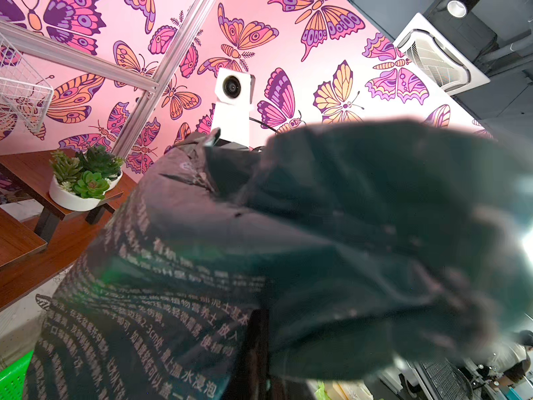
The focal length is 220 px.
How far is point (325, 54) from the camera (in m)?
0.640
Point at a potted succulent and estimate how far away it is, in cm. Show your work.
Position in the image: (85, 175)
Edges: (84, 210), (87, 149)
Span in the image = √((87 − 84)² + (210 − 149)²) = 61 px
True span ≈ 11.6 cm
Distance = focal length × true span / span in the image = 220 × 11.6 / 61 = 41.8 cm
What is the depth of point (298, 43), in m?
0.648
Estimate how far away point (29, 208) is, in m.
0.593
